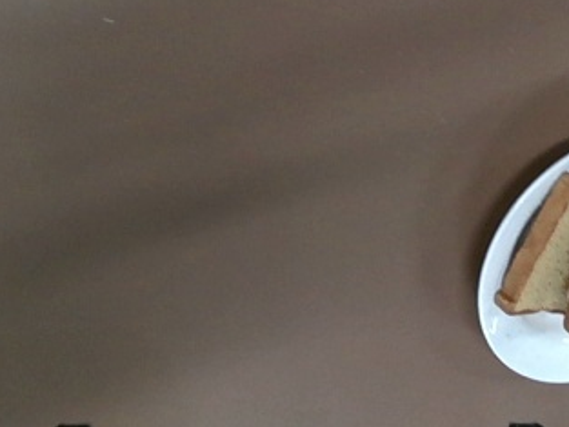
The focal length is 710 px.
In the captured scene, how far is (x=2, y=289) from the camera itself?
454mm

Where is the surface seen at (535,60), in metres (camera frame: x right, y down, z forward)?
(0.173, -0.106, 0.469)

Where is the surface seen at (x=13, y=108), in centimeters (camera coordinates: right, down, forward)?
(-15.2, -6.0, 40.8)

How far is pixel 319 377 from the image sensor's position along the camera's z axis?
1.783ft

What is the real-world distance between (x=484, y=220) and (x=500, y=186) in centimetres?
2.9

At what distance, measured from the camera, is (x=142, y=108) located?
1.391 ft

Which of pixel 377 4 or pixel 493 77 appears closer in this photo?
pixel 377 4

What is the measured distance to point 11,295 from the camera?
0.458m

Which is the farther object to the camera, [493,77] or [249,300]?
[249,300]

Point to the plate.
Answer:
(557, 351)

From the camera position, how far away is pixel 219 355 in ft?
1.683

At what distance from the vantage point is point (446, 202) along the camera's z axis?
50.3 centimetres

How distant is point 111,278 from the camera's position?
46.8cm

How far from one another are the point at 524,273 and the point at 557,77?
0.143 meters

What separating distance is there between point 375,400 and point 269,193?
209mm

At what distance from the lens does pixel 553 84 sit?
0.480 m

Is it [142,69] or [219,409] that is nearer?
[142,69]

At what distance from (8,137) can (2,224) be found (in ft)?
0.182
